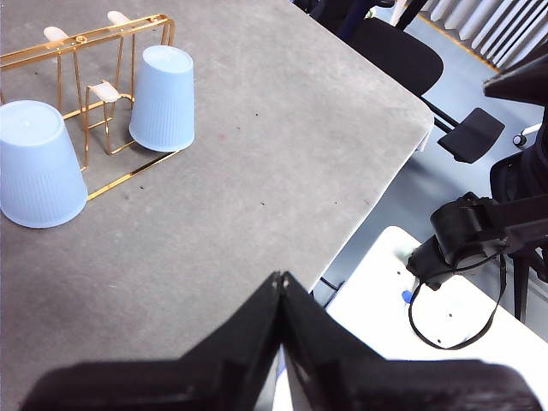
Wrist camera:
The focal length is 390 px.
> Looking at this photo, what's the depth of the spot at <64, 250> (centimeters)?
about 43.5 cm
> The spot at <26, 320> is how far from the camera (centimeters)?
about 38.6 cm
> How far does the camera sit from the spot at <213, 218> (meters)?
about 0.523 m
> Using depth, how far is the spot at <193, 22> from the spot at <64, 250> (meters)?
about 0.518 m
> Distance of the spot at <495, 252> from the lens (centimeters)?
about 48.8 cm
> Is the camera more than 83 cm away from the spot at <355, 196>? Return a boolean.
false
